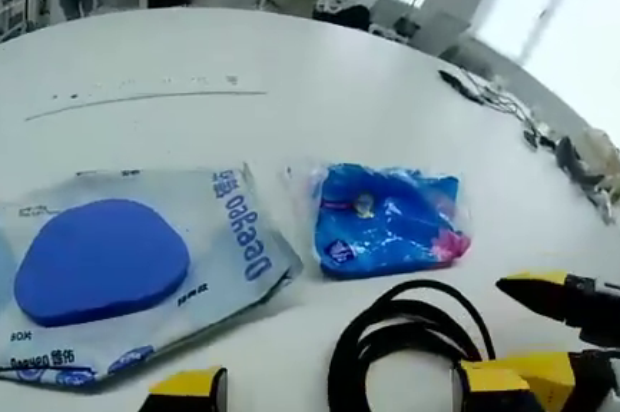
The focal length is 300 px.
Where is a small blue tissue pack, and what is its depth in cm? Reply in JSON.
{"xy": [390, 216], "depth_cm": 22.3}
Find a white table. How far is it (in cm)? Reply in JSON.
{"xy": [143, 60], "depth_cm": 30.2}
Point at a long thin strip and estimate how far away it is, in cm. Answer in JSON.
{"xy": [186, 95], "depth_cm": 27.0}
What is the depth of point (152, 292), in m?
0.131
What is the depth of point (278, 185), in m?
0.224
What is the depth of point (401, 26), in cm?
194.4
